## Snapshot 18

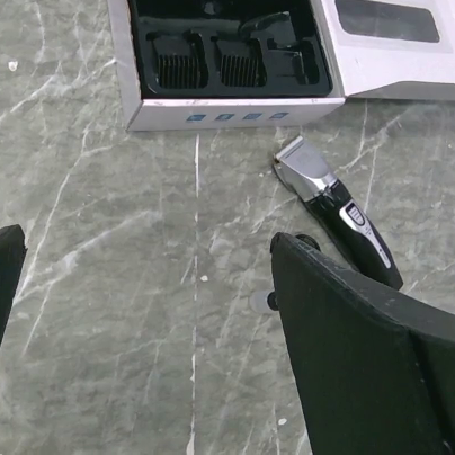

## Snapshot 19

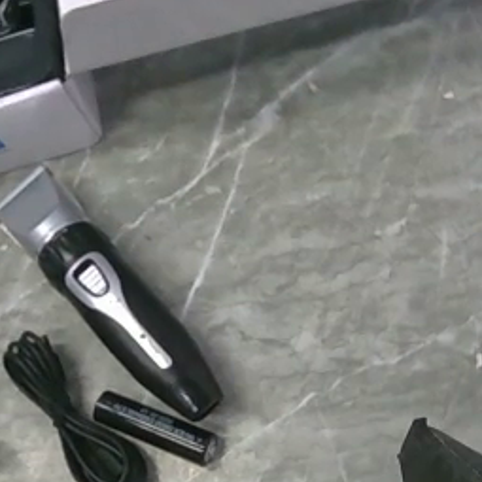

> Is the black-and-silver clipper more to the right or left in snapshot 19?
left
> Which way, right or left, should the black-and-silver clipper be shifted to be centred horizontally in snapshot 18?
left
